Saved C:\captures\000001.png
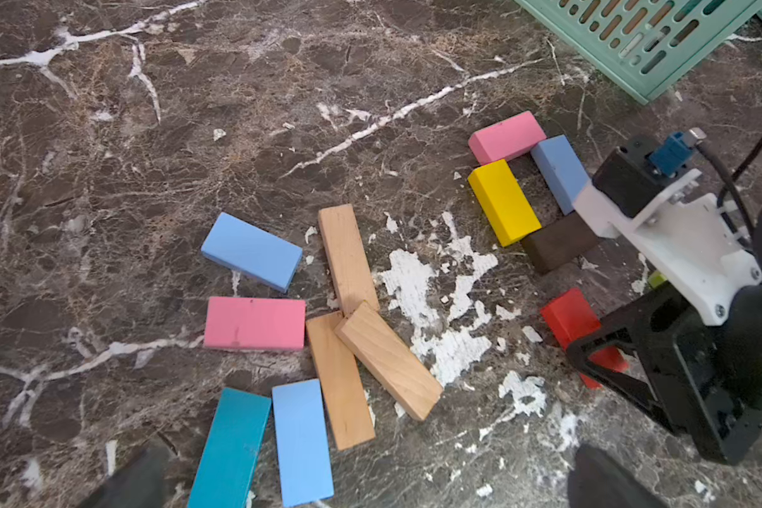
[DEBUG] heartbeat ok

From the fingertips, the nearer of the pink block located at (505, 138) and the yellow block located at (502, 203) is the yellow block.
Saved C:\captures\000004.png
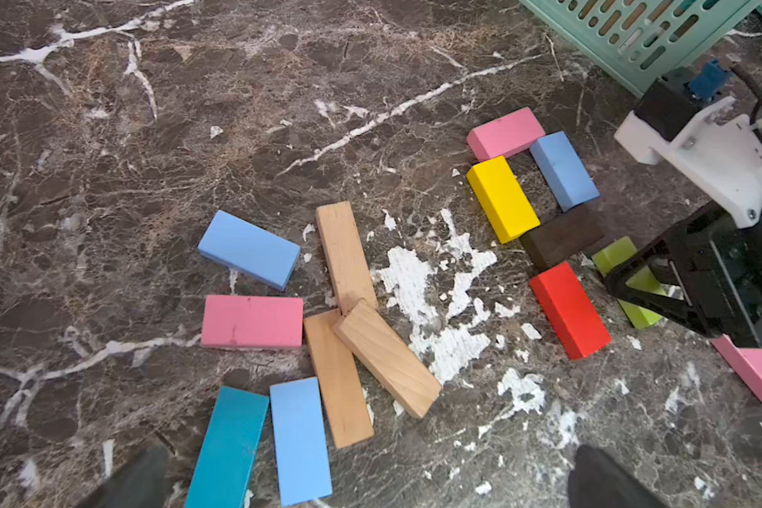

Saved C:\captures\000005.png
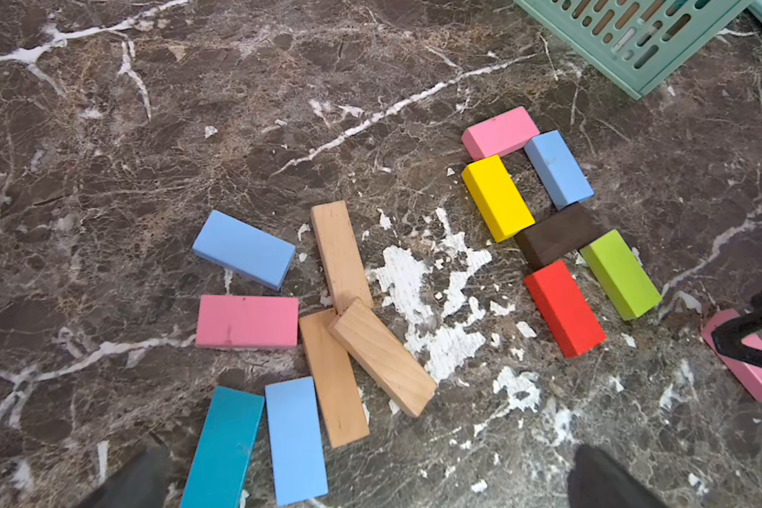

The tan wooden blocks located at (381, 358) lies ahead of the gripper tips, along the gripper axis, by 0.14 metres.
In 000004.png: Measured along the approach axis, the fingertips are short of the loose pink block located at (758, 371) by 0.17 metres.
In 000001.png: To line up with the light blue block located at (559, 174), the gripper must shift right.
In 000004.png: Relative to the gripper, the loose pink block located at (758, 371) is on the right.
